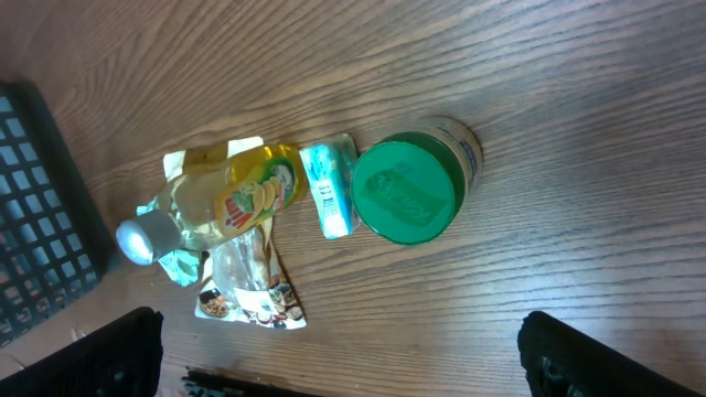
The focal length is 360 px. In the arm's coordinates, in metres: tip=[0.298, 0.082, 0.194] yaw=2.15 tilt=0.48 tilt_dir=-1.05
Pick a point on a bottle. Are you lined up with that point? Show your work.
Bottle: pixel (214, 202)
Spot straight below the gripper: (456, 180)
Offset right in the image ≈ -0.159 m
Offset up in the image ≈ -0.033 m
Image right, in the arm's axes = (cos(yaw), sin(yaw)) = (cos(2.15), sin(2.15)) = (-0.547, 0.837)
Image up, in the arm's axes = (-sin(yaw), cos(yaw)) = (-0.837, -0.547)
Move = offset right × image right + offset up × image up = -0.159 × (-0.547, 0.837) + (-0.033) × (-0.837, -0.547) = (0.115, -0.115) m
Goal = tip + move = (0.298, 0.082) + (0.115, -0.115) = (0.413, -0.033) m
Distance to move = √(0.115² + (-0.115)²) = 0.163 m
Lined up (within 0.02 m)? 0.163 ≥ 0.02, so no
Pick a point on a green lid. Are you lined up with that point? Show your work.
Green lid: pixel (408, 185)
Spot straight below the gripper: (456, 180)
Offset right in the image ≈ -0.025 m
Offset up in the image ≈ -0.005 m
Image right, in the arm's axes = (cos(yaw), sin(yaw)) = (cos(2.15), sin(2.15)) = (-0.547, 0.837)
Image up, in the arm's axes = (-sin(yaw), cos(yaw)) = (-0.837, -0.547)
Move = offset right × image right + offset up × image up = -0.025 × (-0.547, 0.837) + (-0.005) × (-0.837, -0.547) = (0.018, -0.018) m
Goal = tip + move = (0.298, 0.082) + (0.018, -0.018) = (0.316, 0.064) m
Distance to move = √(0.018² + (-0.018)²) = 0.025 m
Lined up (within 0.02 m)? 0.025 ≥ 0.02, so no
